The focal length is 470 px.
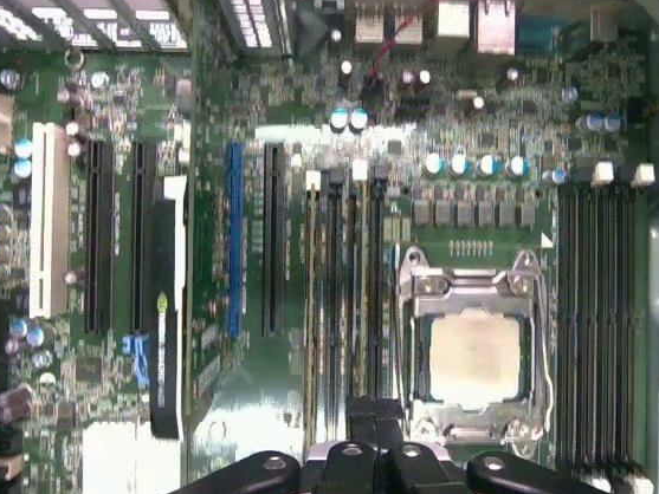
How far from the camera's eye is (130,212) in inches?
8.66

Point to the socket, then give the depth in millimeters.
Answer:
(473, 356), 221 millimeters

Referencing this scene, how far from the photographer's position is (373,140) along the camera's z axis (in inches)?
8.93

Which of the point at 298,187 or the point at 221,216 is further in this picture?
the point at 298,187

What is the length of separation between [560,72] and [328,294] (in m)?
0.16

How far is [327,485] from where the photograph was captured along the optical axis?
9.6 centimetres

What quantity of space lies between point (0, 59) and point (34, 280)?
107 mm

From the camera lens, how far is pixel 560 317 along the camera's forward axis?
0.745ft

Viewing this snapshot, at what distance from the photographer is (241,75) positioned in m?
0.23

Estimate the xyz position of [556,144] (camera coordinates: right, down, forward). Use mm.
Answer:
(113, -51, 229)

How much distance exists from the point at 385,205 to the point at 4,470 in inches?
8.35

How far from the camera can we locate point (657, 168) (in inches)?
8.92

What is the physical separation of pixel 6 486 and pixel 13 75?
0.19 m

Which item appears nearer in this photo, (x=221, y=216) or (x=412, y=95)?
(x=221, y=216)

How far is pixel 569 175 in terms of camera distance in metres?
0.23

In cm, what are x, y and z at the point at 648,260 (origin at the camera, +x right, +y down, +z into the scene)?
(16.2, 0.7, 23.1)

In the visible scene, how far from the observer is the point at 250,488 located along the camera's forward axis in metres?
0.10
